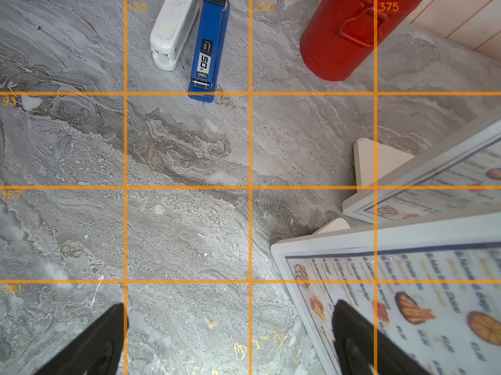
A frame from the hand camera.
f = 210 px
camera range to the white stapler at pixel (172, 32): 22.5cm
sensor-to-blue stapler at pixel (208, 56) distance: 23.0cm
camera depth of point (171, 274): 21.5cm
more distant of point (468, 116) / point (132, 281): Point (468, 116)
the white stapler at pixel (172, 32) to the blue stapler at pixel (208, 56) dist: 4.6cm
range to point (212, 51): 23.0cm
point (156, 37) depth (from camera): 22.1cm
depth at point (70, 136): 21.3cm
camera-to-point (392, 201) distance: 24.4cm
